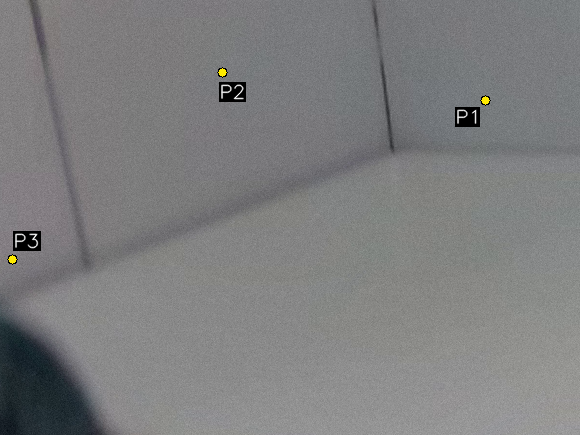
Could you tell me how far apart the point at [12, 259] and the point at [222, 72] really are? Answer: About 24.4 centimetres.
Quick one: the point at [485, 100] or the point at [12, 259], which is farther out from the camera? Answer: The point at [485, 100].
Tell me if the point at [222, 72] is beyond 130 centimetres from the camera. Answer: No.
